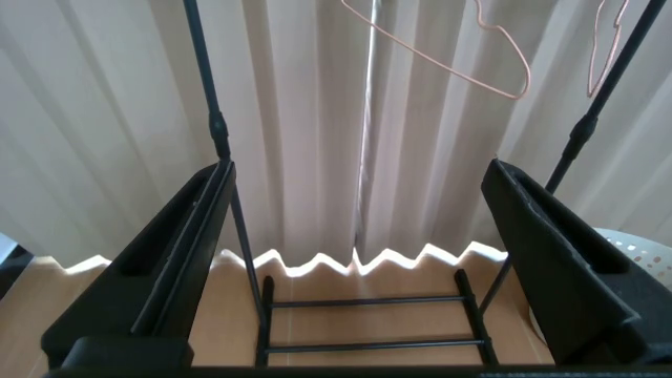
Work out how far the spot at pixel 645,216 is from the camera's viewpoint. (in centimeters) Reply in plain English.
The spot at pixel 645,216 sits about 132.2 cm away.
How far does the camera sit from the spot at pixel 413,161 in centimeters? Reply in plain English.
Approximately 108.9 cm.
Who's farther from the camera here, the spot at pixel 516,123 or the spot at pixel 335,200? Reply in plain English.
The spot at pixel 335,200 is farther.
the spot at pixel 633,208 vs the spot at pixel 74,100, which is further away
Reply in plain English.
It's the spot at pixel 633,208.
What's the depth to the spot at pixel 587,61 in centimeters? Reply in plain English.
Estimated at 87.5 cm.
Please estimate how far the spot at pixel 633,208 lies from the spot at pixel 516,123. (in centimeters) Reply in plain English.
Roughly 74.3 cm in a straight line.
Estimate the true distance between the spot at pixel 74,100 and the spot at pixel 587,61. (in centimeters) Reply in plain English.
About 132.8 cm, straight-line.
